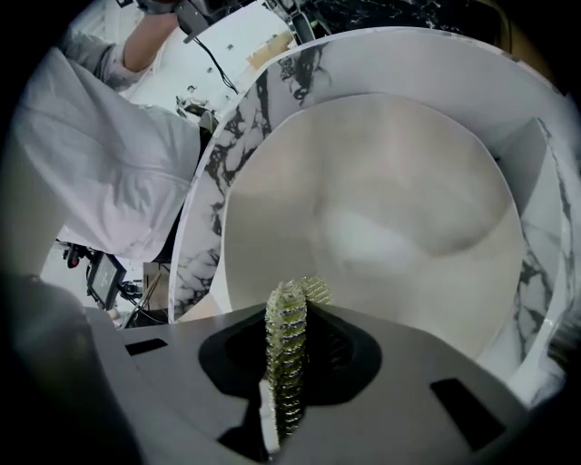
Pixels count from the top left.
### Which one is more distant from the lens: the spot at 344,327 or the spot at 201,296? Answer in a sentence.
From the camera's viewpoint, the farther of the spot at 344,327 and the spot at 201,296 is the spot at 201,296.

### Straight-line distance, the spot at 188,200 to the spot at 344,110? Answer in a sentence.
Between the spot at 188,200 and the spot at 344,110, the distance is 218 millimetres.

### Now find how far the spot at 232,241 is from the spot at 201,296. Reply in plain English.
Straight-line distance, the spot at 201,296 to the spot at 232,241: 102 millimetres.

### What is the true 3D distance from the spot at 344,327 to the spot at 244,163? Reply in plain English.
Straight-line distance, the spot at 344,327 to the spot at 244,163: 185 millimetres.

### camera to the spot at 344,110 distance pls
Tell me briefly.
The spot at 344,110 is at a depth of 137 millimetres.

